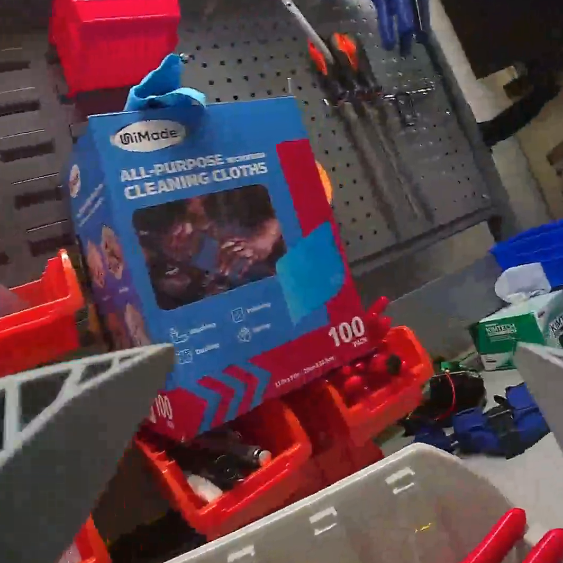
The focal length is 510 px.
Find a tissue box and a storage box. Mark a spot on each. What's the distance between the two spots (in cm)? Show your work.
Tissue box: at (200, 209), depth ≈ 38.1 cm
Storage box: at (538, 319), depth ≈ 65.9 cm
Gap in the image plane ≈ 38.8 cm
Depth gap = 65.9 - 38.1 = 27.8 cm
Straight-line distance = sqrt(gap in the image plane^2 + depth gap^2) = sqrt(38.8^2 + 27.8^2) = 47.7 cm
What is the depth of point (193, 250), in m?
0.371
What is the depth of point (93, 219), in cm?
38.8
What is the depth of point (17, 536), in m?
0.064
